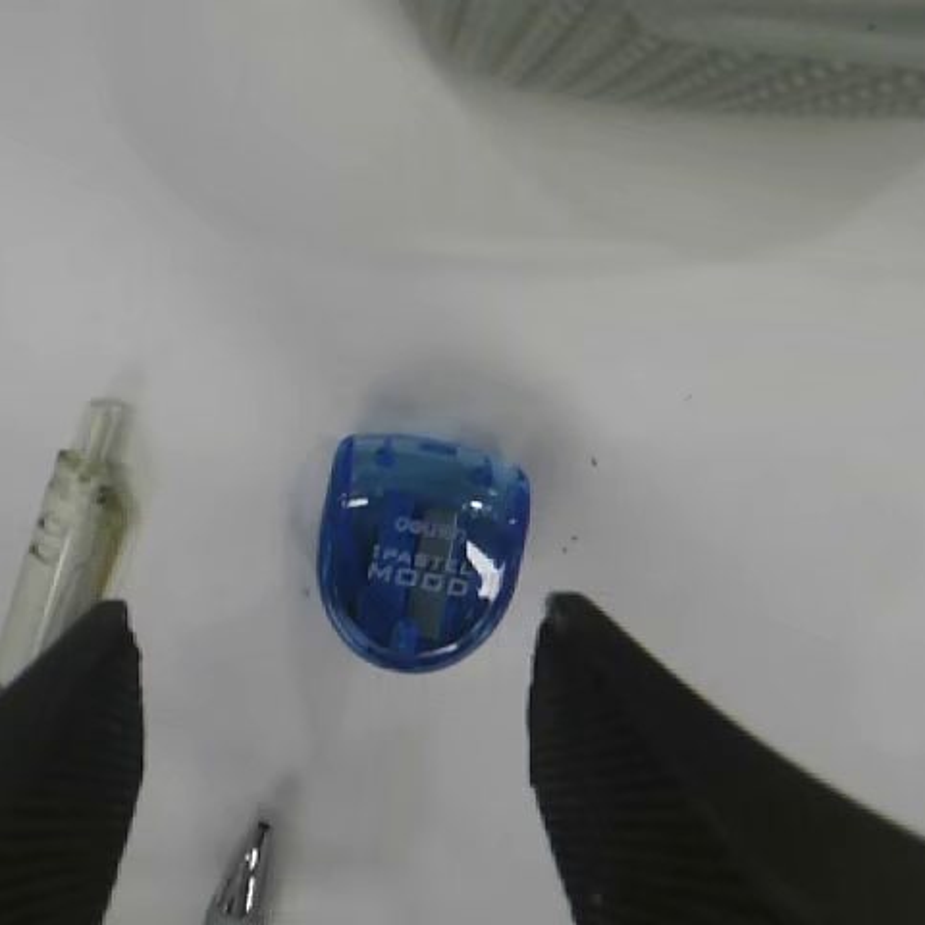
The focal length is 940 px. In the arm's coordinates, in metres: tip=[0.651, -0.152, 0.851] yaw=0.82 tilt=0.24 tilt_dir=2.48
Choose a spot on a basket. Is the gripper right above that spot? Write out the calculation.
Basket: at (685, 47)
Spot straight below the gripper: (331, 522)
Offset right in the image: about 0.039 m
Offset up in the image: about 0.069 m
Image right, in the arm's axes = (cos(yaw), sin(yaw)) = (cos(0.82), sin(0.82)) = (0.682, 0.731)
Image up, in the arm's axes = (-sin(yaw), cos(yaw)) = (-0.731, 0.682)
Move = offset right * image right + offset up * image up = 0.039 * (0.682, 0.731) + 0.069 * (-0.731, 0.682) = (-0.024, 0.076) m
New position = tip + move = (0.651, -0.152) + (-0.024, 0.076) = (0.627, -0.076) m
Distance to move = sqrt((-0.024)^2 + 0.076^2) = 0.080 m
Lined up (within 0.02 m)? 0.080 >= 0.02, so no
